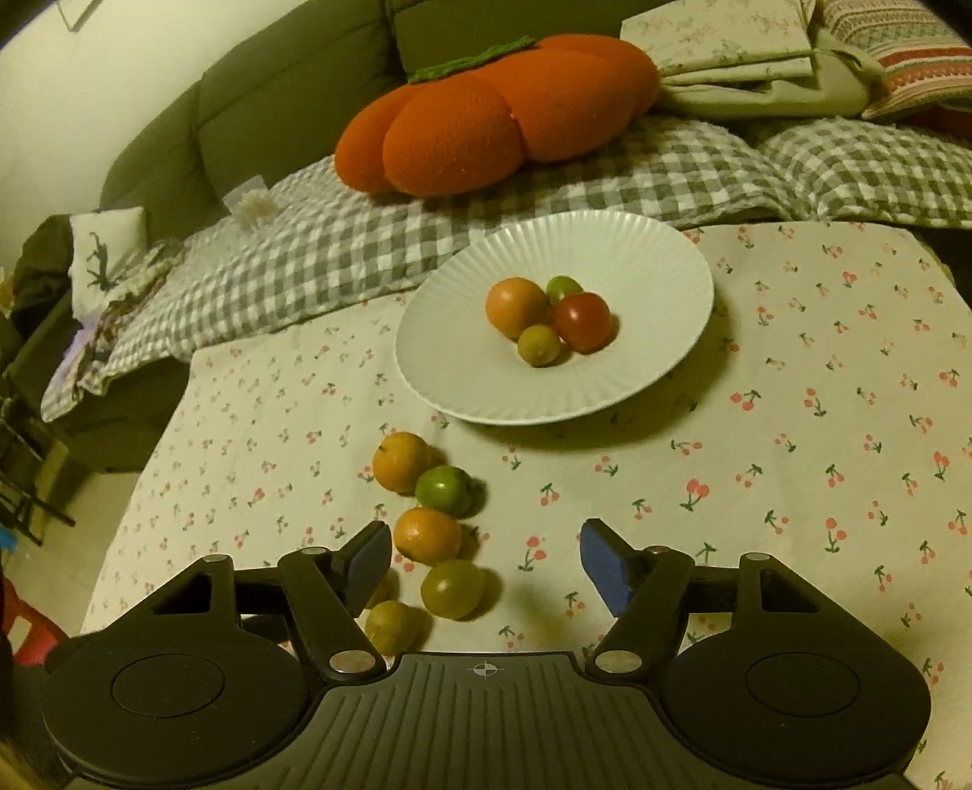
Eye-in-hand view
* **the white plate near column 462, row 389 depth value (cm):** 27
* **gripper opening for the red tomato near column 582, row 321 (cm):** 4
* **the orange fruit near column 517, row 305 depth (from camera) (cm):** 29
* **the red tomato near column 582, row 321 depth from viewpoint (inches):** 11
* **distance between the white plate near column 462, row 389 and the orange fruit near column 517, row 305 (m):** 0.07
